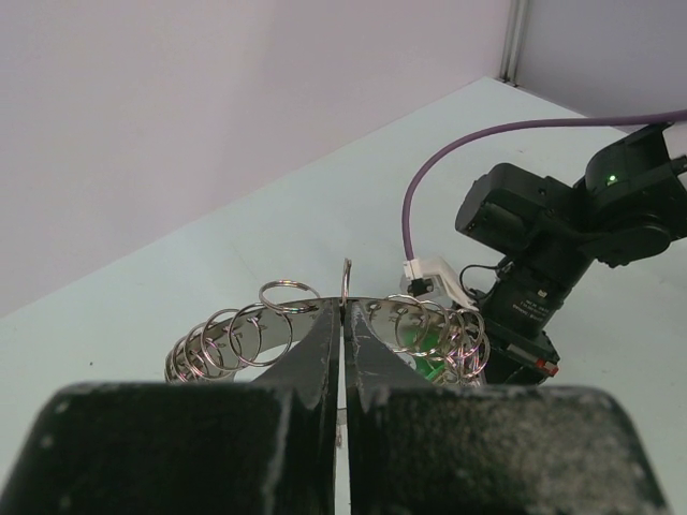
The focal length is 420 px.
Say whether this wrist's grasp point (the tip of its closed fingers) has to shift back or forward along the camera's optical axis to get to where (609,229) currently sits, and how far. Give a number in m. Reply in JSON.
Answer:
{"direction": "forward", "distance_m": 0.160}

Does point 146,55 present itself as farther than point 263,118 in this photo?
No

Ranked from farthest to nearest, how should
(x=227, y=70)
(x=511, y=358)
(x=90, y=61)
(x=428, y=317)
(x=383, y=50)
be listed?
1. (x=383, y=50)
2. (x=227, y=70)
3. (x=90, y=61)
4. (x=511, y=358)
5. (x=428, y=317)

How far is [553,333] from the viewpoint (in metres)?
0.49

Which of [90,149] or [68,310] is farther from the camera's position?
[68,310]

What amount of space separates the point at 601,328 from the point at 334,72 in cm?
55.5

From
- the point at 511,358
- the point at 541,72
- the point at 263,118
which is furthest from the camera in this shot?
the point at 541,72

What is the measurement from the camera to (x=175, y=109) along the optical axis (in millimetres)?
590

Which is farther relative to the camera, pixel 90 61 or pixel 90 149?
pixel 90 149

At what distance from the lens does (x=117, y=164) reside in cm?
58.7

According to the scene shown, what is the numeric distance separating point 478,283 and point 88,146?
54.9 cm

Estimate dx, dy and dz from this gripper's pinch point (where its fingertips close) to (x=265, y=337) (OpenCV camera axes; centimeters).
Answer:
(-3.6, 1.8, 4.4)

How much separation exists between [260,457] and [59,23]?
0.61 m

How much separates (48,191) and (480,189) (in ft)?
1.81

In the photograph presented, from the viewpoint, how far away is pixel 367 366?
3.50 inches

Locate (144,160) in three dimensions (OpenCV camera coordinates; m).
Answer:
(-0.294, -0.146, 0.605)

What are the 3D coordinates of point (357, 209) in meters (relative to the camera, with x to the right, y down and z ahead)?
(0.018, -0.083, 0.681)

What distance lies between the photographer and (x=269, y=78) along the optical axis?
64.6 centimetres

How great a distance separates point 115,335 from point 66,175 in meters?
0.23

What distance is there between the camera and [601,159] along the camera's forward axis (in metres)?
0.33

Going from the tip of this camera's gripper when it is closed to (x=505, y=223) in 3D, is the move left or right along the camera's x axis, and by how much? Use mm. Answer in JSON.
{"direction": "right", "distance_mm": 133}

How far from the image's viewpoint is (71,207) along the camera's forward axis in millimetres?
584

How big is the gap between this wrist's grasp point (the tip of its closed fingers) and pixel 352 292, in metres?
0.42

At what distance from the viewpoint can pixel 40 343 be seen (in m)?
0.57

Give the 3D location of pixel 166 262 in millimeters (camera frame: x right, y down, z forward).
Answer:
(-280, 3, 650)

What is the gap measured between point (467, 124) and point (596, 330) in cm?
47.2

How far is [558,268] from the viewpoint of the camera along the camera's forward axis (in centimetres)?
35.2
